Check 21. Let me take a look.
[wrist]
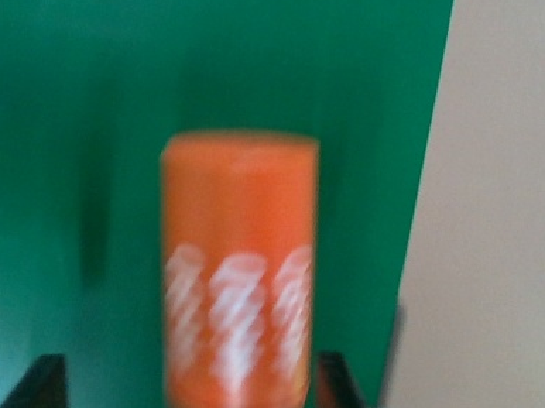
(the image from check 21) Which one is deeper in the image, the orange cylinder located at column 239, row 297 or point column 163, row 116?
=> point column 163, row 116
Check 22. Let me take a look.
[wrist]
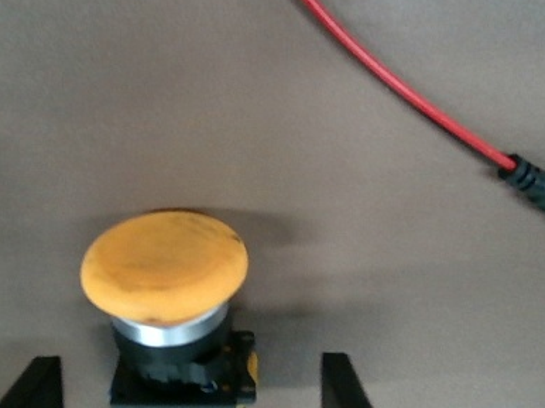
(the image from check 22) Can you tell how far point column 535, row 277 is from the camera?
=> 0.159 meters
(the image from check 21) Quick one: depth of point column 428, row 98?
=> 0.191 meters
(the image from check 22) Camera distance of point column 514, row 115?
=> 0.137 meters
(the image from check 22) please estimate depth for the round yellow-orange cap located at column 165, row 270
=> 0.126 meters
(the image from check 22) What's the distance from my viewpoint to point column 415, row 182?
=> 0.144 meters
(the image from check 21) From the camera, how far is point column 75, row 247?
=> 0.174 meters
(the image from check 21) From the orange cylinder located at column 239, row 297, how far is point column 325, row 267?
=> 0.059 meters
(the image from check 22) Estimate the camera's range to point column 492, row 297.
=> 0.161 meters
